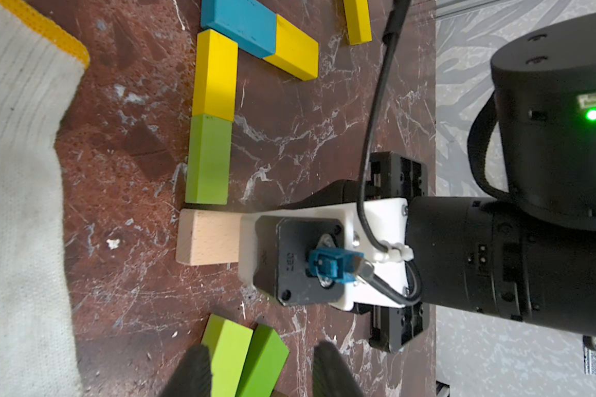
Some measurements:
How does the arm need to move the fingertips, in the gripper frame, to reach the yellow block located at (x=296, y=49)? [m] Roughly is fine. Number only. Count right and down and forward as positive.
(0.03, -0.04, 0.23)

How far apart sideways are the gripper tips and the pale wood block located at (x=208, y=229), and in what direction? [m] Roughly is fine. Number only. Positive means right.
-0.03

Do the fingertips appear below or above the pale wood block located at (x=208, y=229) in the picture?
below

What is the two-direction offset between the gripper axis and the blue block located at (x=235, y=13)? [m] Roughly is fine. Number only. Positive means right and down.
(-0.02, -0.07)

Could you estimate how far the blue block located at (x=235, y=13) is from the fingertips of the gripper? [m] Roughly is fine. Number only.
0.19

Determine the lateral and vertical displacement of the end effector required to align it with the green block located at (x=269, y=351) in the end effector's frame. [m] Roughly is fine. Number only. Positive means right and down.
(0.01, 0.13)

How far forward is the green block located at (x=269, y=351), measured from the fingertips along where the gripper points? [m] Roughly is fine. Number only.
0.10

